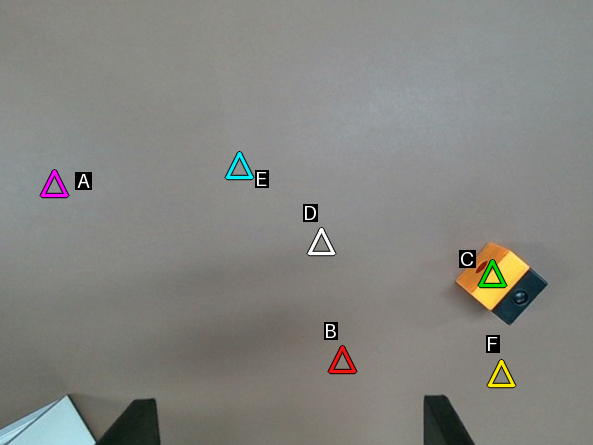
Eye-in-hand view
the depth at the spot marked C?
54 cm

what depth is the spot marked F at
63 cm

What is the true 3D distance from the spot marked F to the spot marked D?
32 cm

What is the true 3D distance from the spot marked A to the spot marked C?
59 cm

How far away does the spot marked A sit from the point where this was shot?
64 cm

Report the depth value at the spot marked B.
64 cm

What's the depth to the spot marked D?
62 cm

